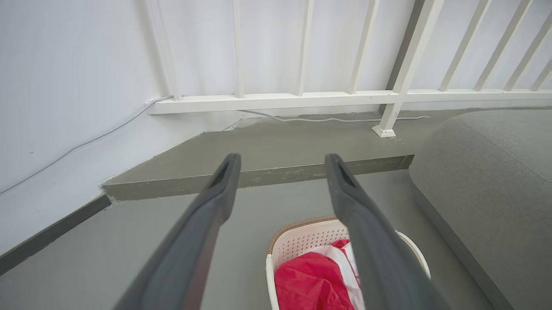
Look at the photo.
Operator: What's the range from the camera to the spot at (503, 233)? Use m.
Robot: 0.382 m
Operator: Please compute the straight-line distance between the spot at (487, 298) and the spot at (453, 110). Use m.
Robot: 0.978 m
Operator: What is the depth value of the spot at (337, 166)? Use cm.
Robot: 9.5 cm
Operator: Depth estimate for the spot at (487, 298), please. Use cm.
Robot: 44.9 cm
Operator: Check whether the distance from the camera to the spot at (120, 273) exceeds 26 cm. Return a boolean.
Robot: true
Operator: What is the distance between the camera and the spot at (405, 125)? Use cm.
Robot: 95.5 cm
